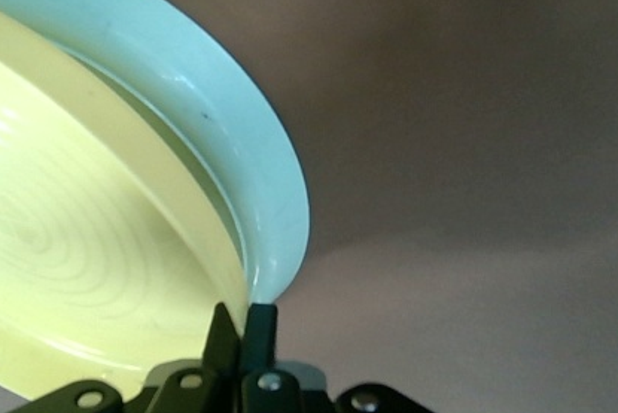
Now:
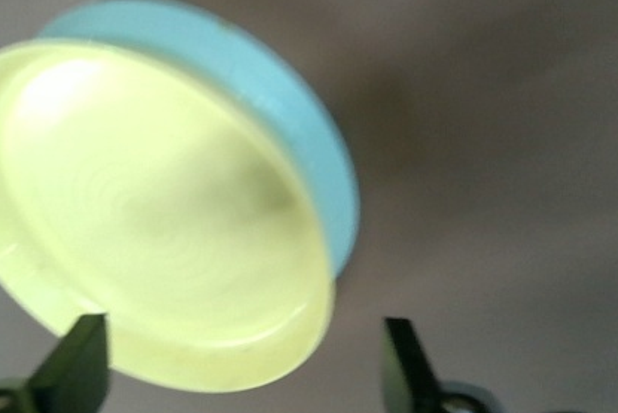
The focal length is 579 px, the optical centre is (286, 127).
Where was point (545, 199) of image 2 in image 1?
[547, 172]
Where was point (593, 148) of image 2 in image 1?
[611, 101]
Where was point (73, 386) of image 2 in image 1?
on the gripper
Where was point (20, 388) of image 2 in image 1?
on the gripper
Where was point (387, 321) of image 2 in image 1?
on the gripper
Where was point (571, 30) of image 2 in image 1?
out of view
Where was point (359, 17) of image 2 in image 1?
out of view
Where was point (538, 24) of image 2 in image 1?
out of view
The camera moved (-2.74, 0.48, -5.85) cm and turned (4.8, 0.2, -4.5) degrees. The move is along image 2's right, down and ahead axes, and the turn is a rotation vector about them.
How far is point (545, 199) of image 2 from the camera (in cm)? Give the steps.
Same point in image 1: (547, 172)
Lens distortion: small
Without the rotation = (547, 172) rotated by (-4.8, -0.2, 4.5) degrees = (541, 242)
Parallax in y = 242 - 199 = 43 px
Pixels from centre = 242 - 127 = 115 px
Depth = (focal length * move down - pixels from centre * move ahead) / parallax = (579 * 0.48 - 115 * (-5.85)) / 43 = (277.92 - (-672.75)) / 43 = 950.67 / 43 = 22.1 cm
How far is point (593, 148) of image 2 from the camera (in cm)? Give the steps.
Same point in image 1: (611, 101)
Lens distortion: small
Without the rotation = (611, 101) rotated by (-4.8, -0.2, 4.5) degrees = (608, 175)
Parallax in y = 175 - 148 = 27 px
Pixels from centre = 175 - 127 = 48 px
Depth = (focal length * move down - pixels from centre * move ahead) / parallax = (579 * 0.48 - 48 * (-5.85)) / 27 = (277.92 - (-280.8)) / 27 = 558.72 / 27 = 20.7 cm
